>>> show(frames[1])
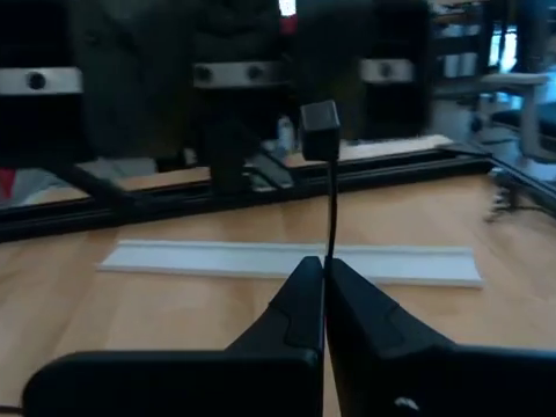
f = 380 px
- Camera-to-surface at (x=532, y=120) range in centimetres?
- 153.7 cm
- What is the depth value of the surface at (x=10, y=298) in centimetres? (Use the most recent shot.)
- 39.1 cm
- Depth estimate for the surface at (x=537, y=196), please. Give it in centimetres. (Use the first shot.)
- 42.6 cm
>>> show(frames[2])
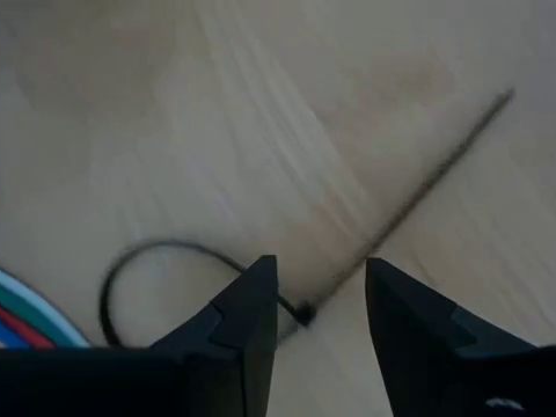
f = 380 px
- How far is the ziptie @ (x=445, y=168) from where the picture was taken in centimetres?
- 12.8 cm
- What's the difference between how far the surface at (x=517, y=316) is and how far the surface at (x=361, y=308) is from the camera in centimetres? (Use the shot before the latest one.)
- 22.6 cm
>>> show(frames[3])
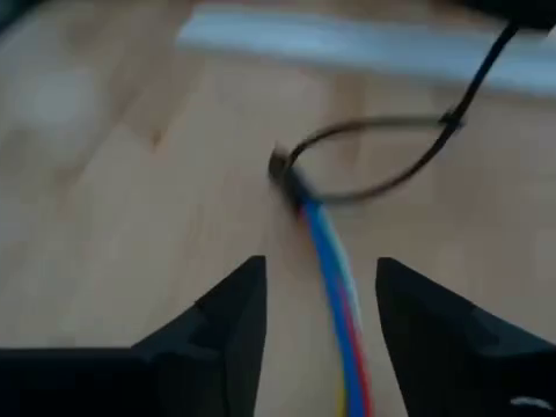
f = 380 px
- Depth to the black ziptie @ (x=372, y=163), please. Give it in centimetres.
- 22.8 cm
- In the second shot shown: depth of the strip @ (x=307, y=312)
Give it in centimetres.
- 13.6 cm
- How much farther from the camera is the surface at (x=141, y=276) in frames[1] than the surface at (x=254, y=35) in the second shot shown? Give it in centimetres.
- 26.4 cm
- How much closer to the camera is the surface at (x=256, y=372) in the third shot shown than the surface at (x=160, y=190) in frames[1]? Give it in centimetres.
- 47.8 cm
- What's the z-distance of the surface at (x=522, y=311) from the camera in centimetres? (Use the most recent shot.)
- 16.5 cm
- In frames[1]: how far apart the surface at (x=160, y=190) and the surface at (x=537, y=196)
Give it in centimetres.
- 49.5 cm
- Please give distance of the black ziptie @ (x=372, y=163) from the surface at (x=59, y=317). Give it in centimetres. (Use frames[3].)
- 19.0 cm
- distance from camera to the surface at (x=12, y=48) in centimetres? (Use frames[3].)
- 38.9 cm
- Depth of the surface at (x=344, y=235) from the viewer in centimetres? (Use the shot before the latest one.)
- 13.4 cm
